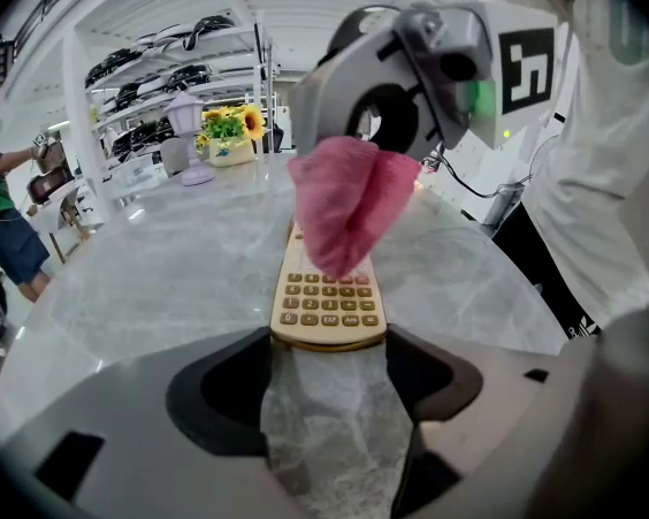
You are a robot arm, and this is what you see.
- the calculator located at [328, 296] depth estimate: 11.4 centimetres
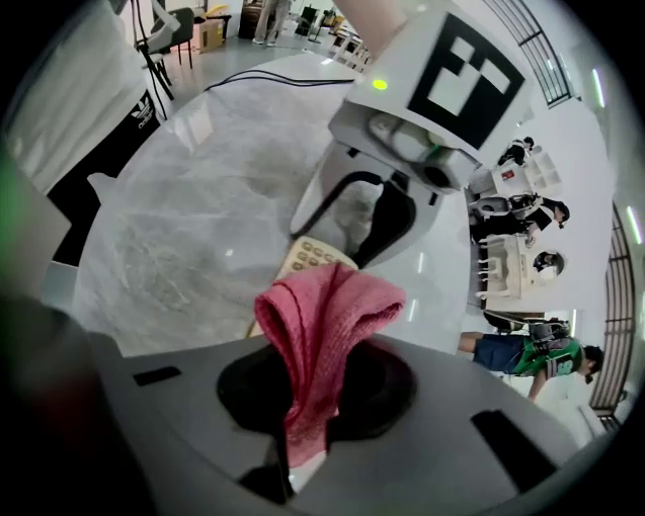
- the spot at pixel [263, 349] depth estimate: 6.4 centimetres
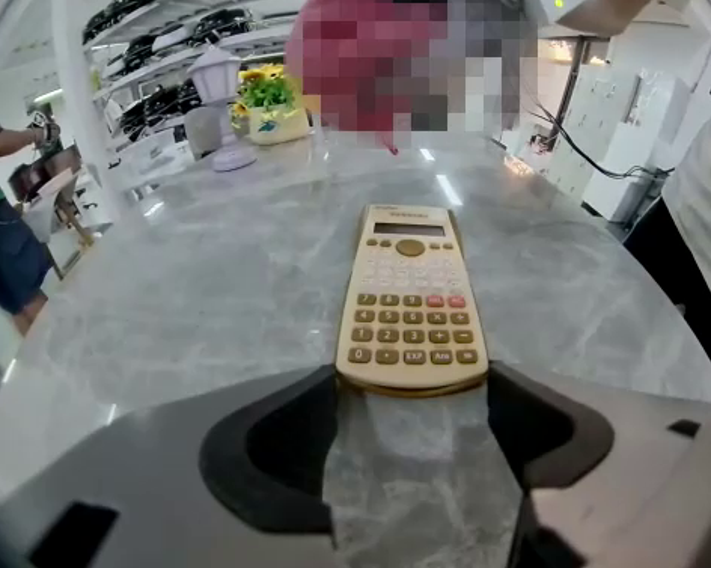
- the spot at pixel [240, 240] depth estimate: 20.1 centimetres
